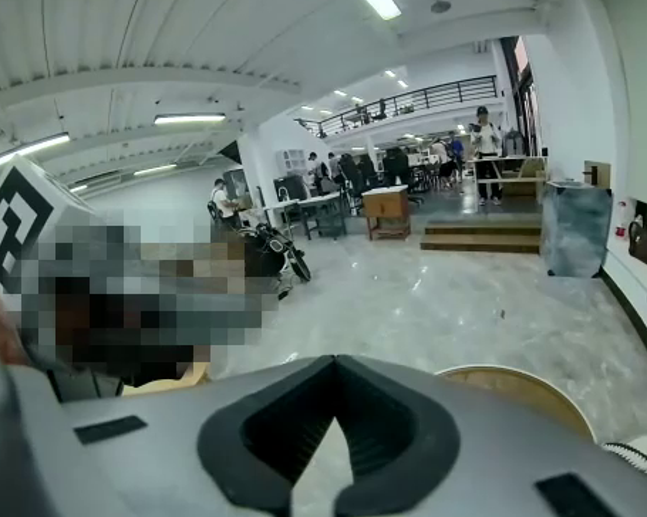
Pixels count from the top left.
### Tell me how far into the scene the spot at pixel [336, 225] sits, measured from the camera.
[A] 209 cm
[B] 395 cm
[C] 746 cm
[B] 395 cm

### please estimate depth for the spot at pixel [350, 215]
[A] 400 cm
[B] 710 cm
[A] 400 cm

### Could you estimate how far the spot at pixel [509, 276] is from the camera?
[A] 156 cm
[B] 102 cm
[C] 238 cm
[A] 156 cm

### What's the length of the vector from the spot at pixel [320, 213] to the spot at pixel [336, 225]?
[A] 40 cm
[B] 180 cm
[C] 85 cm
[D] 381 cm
[A] 40 cm

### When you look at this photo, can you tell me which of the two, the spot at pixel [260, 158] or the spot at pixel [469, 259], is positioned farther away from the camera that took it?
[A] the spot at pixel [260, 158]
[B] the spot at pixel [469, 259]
[A] the spot at pixel [260, 158]

